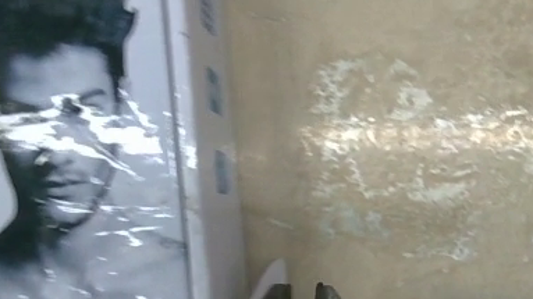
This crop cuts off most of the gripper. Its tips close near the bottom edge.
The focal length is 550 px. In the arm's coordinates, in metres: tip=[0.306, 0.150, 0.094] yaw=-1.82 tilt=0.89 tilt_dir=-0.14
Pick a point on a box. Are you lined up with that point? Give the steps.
Box: at (48, 209)
Going straight down, the gripper lands at: (330, 274)
Error right in the image ≈ -0.084 m
Error up in the image ≈ 0.025 m
Image right, in the arm's axes = (cos(yaw), sin(yaw)) = (cos(-1.82), sin(-1.82)) = (-0.247, -0.969)
Image up, in the arm's axes = (-sin(yaw), cos(yaw)) = (0.969, -0.247)
Move = error right × image right + error up × image up = -0.084 × (-0.247, -0.969) + 0.025 × (0.969, -0.247) = (0.045, 0.075) m
Goal = tip + move = (0.306, 0.150) + (0.045, 0.075) = (0.351, 0.225) m
Distance to move = √(0.045² + 0.075²) = 0.087 m
Lined up (within 0.02 m)? 0.087 ≥ 0.02, so no
